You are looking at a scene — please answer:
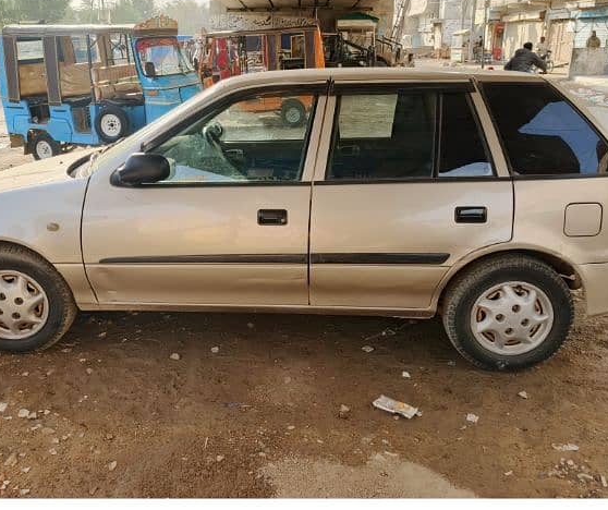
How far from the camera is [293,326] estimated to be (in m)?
3.86

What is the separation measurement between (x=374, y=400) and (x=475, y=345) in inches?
26.8

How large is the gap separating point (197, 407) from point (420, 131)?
1926mm

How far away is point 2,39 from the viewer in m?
8.71

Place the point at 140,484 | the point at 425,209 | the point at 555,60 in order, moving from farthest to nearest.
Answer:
the point at 555,60 > the point at 425,209 > the point at 140,484

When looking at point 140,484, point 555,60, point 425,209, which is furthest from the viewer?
point 555,60

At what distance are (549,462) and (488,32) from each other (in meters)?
44.8

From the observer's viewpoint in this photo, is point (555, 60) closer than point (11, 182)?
No

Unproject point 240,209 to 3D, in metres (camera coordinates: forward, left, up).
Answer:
(3.07, 0.35, 0.25)

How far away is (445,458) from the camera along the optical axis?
2658 millimetres

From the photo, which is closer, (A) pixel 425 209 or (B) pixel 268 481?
(B) pixel 268 481

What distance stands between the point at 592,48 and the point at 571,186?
1012 inches

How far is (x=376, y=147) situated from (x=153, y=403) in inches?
73.5

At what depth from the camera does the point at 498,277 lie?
3170 millimetres

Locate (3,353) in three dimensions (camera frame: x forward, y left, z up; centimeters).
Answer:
(338, 183, -60)

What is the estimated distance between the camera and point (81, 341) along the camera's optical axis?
3.58m

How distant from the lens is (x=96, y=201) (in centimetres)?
309

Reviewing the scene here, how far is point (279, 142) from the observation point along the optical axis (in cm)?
351

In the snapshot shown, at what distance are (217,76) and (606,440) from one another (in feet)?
37.7

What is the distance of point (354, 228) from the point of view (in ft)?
10.1

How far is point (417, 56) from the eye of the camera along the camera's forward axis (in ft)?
159

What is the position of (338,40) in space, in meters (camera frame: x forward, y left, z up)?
(15.55, -0.94, 5.89)
